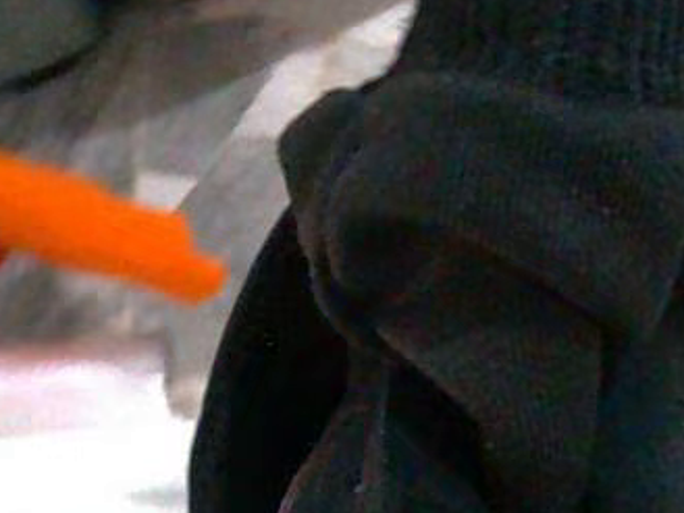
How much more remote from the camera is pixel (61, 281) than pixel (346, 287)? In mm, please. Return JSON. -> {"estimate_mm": 984}
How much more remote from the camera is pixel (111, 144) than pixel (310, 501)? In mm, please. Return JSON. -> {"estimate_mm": 1018}
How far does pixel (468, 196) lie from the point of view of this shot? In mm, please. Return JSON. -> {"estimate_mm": 61}
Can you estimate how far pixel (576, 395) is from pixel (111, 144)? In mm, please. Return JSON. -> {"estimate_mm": 1074}
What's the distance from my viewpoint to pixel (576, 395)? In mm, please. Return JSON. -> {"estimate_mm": 61}
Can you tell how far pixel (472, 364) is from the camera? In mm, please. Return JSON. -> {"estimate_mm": 62}
